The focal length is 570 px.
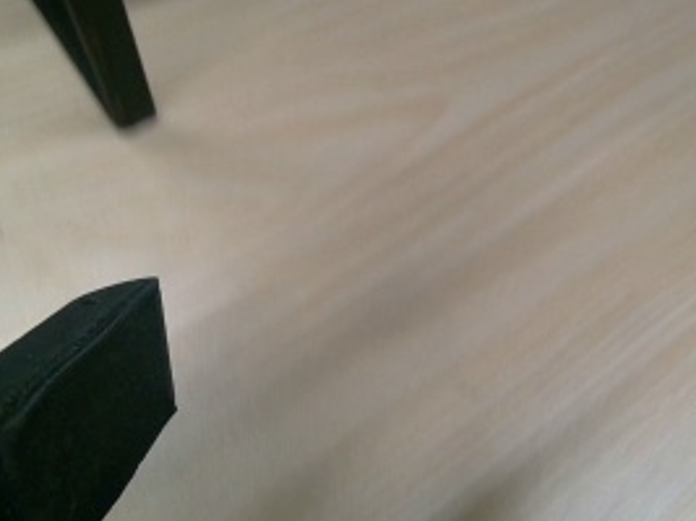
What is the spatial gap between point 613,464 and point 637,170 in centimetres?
11.9

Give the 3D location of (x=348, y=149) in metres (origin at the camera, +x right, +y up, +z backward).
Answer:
(0.000, 0.041, -0.213)

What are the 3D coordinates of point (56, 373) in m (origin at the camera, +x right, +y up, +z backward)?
(-0.036, -0.014, -0.073)

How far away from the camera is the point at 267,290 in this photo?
0.591ft

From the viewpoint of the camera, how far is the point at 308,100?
0.23m

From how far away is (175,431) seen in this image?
0.513 ft

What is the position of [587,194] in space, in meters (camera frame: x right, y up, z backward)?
(0.091, 0.025, -0.209)

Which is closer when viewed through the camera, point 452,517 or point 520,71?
point 452,517

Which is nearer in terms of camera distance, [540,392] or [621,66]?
[540,392]

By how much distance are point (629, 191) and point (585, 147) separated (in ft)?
0.08

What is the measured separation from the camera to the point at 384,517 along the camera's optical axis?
0.15m

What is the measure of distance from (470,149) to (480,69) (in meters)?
0.05

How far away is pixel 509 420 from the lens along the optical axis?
162mm

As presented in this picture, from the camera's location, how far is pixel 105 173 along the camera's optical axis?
0.659 feet

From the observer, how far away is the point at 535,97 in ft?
0.77

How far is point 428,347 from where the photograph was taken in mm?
173

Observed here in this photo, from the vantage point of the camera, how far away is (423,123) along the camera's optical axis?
22.2 cm

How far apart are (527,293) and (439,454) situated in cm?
6.3

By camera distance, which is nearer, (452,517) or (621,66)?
(452,517)

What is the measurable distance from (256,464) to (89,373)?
0.276 feet

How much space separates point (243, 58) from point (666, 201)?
177 mm
